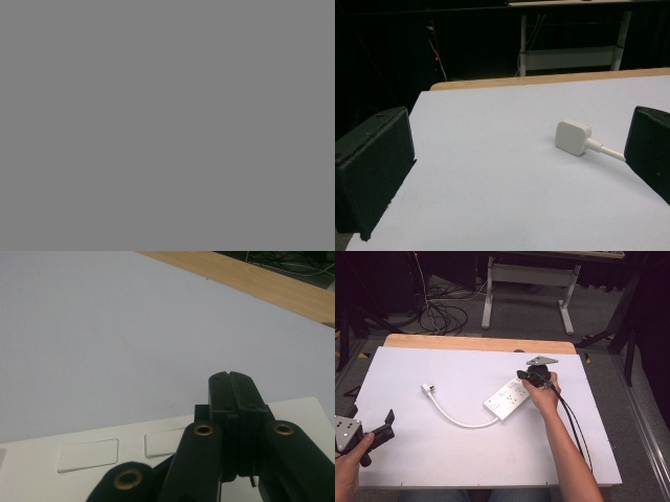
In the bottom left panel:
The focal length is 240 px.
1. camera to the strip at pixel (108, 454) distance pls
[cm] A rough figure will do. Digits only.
13
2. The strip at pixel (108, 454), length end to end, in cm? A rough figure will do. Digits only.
3
